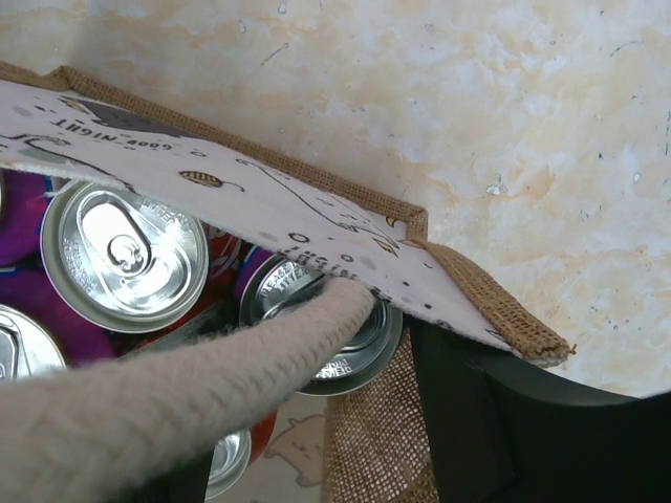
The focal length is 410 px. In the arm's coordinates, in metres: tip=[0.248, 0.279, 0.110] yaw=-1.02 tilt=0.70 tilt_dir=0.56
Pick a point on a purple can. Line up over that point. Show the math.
Purple can: pixel (24, 198)
Going straight down, the gripper lands at: (327, 259)
Error right in the image ≈ -0.096 m
Error up in the image ≈ 0.040 m
Image right, in the arm's axes = (cos(yaw), sin(yaw)) = (cos(-1.02), sin(-1.02)) = (0.523, -0.852)
Image up, in the arm's axes = (-sin(yaw), cos(yaw)) = (0.852, 0.523)
Move = error right × image right + error up × image up = -0.096 × (0.523, -0.852) + 0.040 × (0.852, 0.523) = (-0.016, 0.103) m
Goal = tip + move = (0.248, 0.279) + (-0.016, 0.103) = (0.232, 0.382) m
Length of the move = √((-0.016)² + 0.103²) = 0.104 m
Lined up before the move (within 0.02 m)? 0.104 ≥ 0.02, so no
